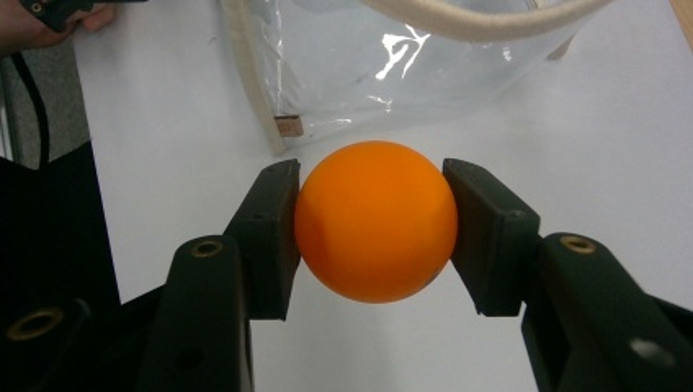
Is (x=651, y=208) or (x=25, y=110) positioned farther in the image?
(x=25, y=110)

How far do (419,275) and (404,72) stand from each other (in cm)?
23.4

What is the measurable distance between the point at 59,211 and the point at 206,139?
260mm

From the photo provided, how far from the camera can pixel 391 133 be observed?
11.31 inches

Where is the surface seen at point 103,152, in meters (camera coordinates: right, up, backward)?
(-0.214, 0.039, -0.312)

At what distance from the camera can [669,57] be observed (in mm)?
270

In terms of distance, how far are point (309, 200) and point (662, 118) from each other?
0.309m

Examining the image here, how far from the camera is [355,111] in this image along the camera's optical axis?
29.1 cm

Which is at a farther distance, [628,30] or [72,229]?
[72,229]

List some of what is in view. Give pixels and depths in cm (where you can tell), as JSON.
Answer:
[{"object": "clear bag", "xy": [384, 56]}, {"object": "white table", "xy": [572, 147], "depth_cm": 27.1}, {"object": "orange ball", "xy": [375, 221], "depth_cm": 8.7}]

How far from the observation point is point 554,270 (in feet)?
0.218

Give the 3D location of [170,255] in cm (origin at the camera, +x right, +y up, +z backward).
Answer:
(-14.6, -4.9, -29.7)

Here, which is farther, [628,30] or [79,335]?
[628,30]

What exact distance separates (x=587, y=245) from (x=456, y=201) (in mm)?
34

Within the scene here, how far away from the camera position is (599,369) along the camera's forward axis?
4.9 cm

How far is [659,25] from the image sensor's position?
272 millimetres

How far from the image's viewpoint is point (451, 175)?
103 millimetres

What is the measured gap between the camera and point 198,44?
0.312 metres
